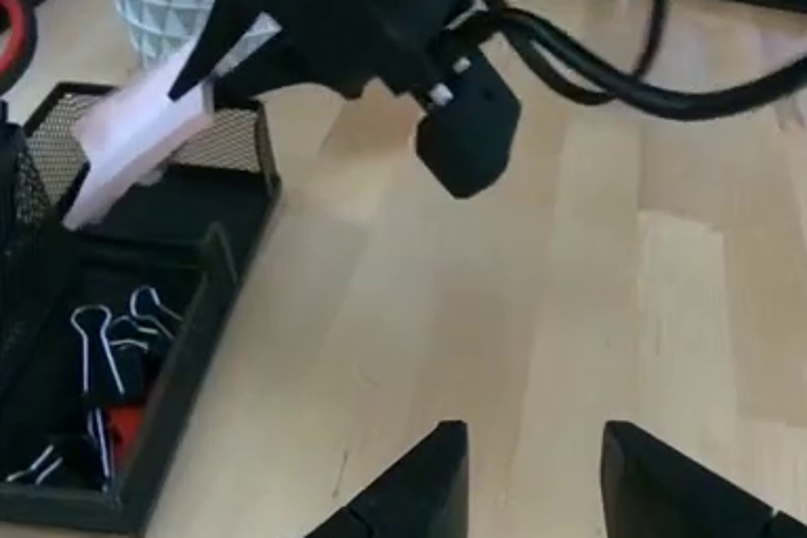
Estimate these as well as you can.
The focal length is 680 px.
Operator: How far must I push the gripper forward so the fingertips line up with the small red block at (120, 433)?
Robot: 5.0 in
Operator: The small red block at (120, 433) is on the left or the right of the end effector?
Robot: left
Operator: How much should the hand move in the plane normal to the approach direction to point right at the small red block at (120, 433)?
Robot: left 5.3 in and down 2.5 in
